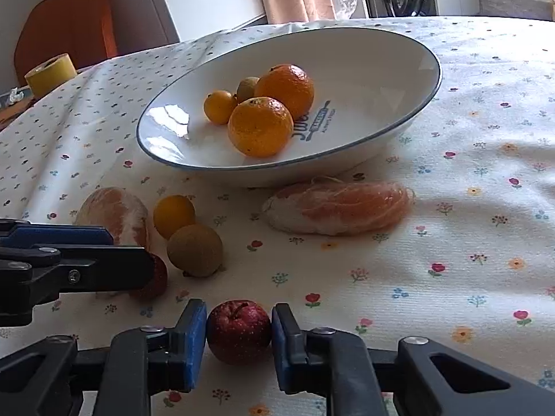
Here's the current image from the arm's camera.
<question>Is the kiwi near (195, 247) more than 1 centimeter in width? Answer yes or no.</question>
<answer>Yes</answer>
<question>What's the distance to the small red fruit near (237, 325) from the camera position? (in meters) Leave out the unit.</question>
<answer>0.128</answer>
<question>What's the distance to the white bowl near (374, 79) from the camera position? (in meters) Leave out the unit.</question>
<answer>0.294</answer>
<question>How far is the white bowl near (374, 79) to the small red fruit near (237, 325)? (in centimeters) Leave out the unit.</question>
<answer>23.3</answer>
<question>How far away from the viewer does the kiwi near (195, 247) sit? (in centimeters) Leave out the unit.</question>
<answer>20.2</answer>
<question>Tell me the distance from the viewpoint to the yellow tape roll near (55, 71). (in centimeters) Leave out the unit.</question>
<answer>59.1</answer>
